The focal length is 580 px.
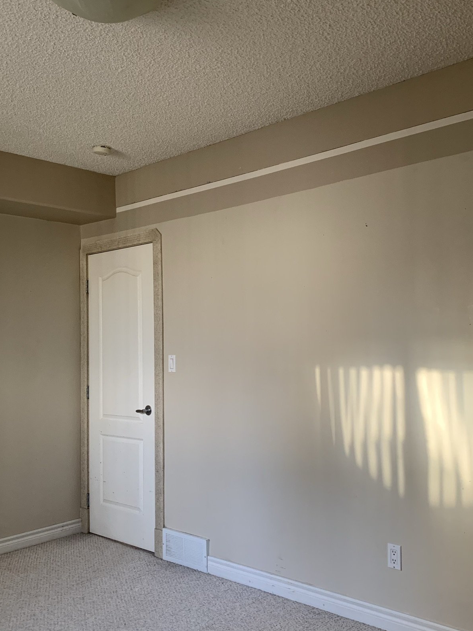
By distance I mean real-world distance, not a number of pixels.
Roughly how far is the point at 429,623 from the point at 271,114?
273cm

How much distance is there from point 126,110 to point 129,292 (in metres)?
1.46

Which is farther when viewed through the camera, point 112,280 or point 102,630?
point 112,280

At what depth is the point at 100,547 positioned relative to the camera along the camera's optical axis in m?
4.14

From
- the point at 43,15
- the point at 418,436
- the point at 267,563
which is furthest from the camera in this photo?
the point at 267,563

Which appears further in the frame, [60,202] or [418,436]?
[60,202]

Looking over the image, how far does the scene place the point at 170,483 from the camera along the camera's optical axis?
390 centimetres

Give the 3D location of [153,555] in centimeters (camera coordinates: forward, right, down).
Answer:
(395, -57, 163)

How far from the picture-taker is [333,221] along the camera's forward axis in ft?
10.2

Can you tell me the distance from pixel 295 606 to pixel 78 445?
2194 mm

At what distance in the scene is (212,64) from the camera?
2.63 metres

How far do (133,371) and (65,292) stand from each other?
889 mm

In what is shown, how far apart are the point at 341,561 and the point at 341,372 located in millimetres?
990

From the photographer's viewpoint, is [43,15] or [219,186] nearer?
[43,15]

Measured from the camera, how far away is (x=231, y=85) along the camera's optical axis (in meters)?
2.87

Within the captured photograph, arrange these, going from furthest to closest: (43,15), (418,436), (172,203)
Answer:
(172,203) → (418,436) → (43,15)

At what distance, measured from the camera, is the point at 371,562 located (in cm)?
289

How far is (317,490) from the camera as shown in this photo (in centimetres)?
312

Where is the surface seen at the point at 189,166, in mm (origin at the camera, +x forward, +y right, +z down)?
(3879, -313, -992)

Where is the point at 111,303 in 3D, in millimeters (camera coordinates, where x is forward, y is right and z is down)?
(4398, -943, -88)

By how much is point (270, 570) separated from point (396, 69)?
108 inches

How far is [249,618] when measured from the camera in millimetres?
3008

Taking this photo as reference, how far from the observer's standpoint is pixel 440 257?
2700mm
